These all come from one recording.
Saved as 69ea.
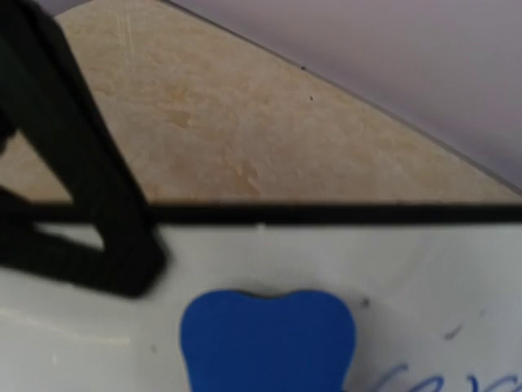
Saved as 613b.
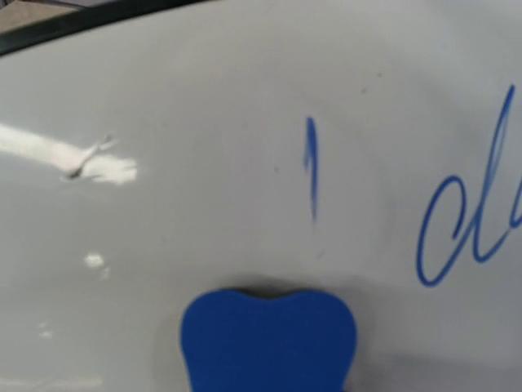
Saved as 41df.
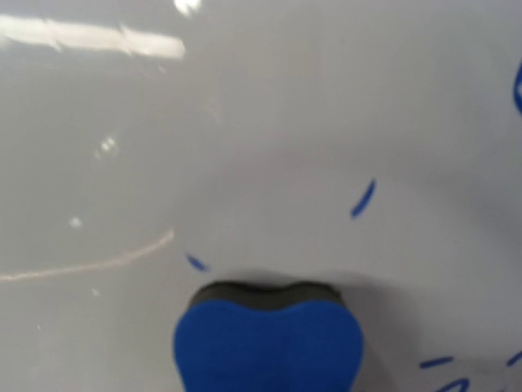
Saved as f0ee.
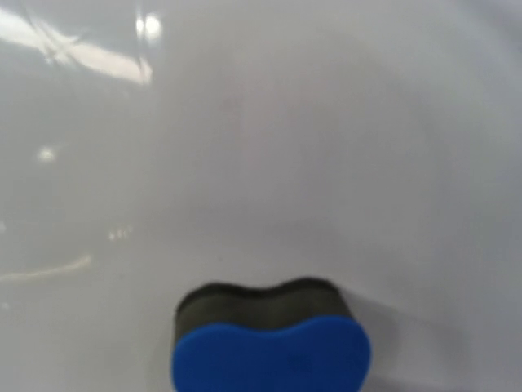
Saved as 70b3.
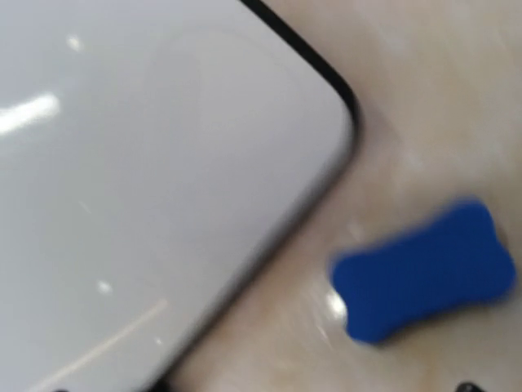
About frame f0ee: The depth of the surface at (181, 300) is 100mm.
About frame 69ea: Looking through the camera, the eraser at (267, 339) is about 87mm away.
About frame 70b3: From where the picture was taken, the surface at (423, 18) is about 218mm away.
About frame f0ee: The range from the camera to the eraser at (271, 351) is 79mm.
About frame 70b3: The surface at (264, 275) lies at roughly 211mm from the camera.
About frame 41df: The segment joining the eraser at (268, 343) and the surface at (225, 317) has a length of 10mm.
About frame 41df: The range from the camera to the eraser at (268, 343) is 82mm.
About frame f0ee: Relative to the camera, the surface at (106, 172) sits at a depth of 98mm.
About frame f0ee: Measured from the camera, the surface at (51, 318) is 96mm away.
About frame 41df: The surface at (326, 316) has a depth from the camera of 82mm.
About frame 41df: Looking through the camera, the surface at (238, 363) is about 82mm away.
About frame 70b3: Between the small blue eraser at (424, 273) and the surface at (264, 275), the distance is 84mm.
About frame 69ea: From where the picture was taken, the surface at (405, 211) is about 107mm away.
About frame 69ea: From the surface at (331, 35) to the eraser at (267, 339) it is 521mm.
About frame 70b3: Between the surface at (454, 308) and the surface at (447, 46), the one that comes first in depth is the surface at (454, 308).
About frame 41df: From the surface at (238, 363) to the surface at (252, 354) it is 3mm.
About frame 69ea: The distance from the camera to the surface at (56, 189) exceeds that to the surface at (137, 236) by 290mm.
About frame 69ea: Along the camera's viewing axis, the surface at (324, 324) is 87mm out.
